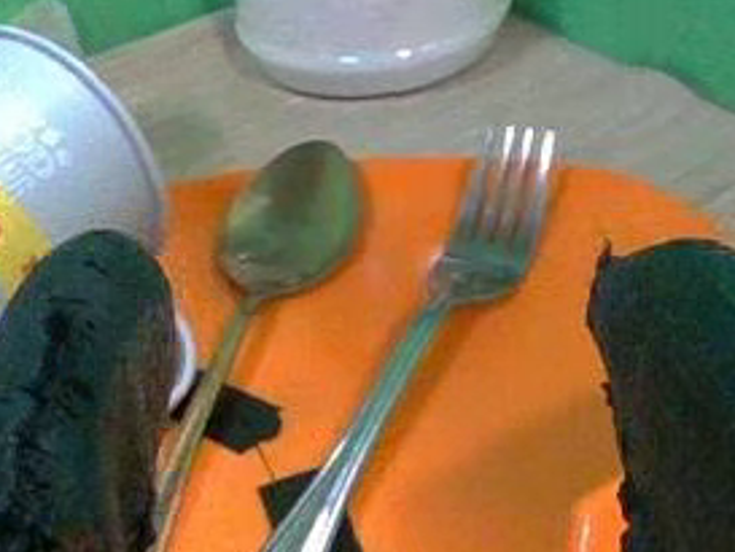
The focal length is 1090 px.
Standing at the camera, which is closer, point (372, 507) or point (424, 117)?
point (372, 507)

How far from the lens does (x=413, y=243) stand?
0.32 metres

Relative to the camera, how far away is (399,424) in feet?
0.89

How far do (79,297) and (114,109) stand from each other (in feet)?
0.62

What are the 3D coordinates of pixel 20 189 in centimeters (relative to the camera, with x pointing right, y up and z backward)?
(-8.0, 2.0, -24.4)

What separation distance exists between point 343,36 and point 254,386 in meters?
0.16

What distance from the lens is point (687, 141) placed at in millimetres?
362

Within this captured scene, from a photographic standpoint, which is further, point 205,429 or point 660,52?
point 660,52

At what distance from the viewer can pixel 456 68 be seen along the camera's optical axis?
407 millimetres

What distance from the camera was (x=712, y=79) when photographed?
1.235 feet

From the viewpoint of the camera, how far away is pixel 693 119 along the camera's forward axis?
1.219 feet

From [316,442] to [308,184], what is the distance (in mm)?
91

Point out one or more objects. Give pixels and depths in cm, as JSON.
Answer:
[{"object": "spoon", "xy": [273, 240], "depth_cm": 31.6}]

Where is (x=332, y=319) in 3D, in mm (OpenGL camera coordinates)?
(-10, -12, -303)

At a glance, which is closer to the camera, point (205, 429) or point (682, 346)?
point (682, 346)

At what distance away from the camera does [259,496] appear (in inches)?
10.09

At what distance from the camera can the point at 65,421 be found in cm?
7.3
